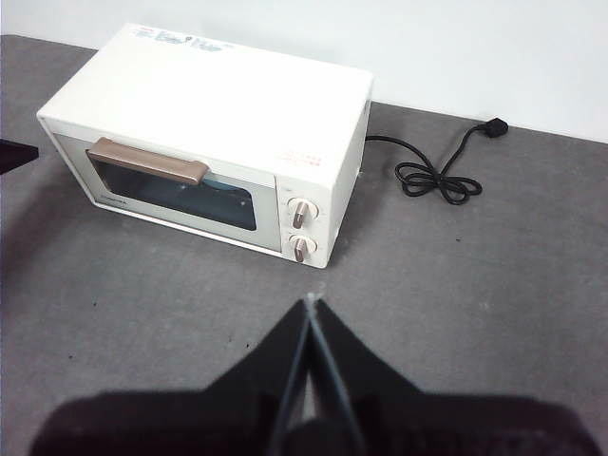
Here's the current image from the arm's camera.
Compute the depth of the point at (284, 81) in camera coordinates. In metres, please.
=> The point at (284, 81) sits about 0.540 metres away.
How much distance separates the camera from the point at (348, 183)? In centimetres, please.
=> It's about 58.6 centimetres away.
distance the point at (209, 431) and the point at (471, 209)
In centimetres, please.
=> Straight line: 70.0 centimetres.
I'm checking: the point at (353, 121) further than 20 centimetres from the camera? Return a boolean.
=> true
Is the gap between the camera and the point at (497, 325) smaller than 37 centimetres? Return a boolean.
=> false
